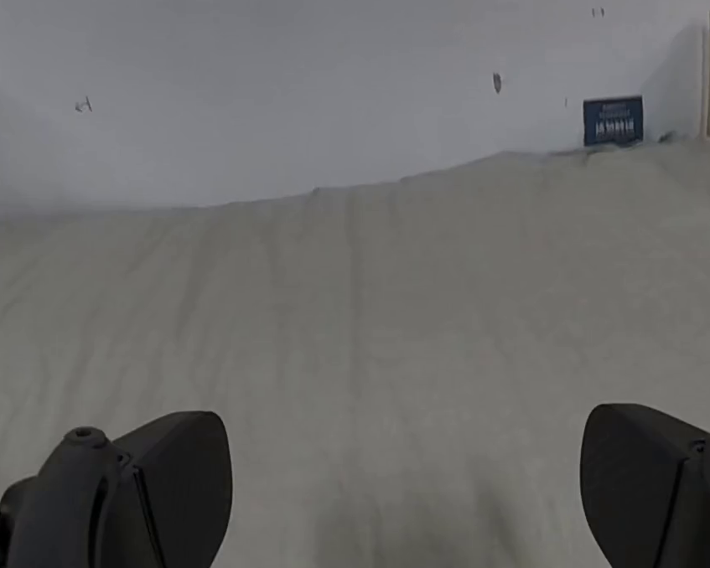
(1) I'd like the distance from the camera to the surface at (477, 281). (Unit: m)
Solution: ~0.576 m
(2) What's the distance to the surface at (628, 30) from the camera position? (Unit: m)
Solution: ~0.900 m
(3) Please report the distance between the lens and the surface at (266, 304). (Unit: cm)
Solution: ~60.1 cm
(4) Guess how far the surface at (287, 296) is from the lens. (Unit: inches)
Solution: ~24.2 in
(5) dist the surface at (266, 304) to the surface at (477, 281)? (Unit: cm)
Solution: ~26.4 cm
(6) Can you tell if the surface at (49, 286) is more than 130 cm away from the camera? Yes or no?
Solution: no
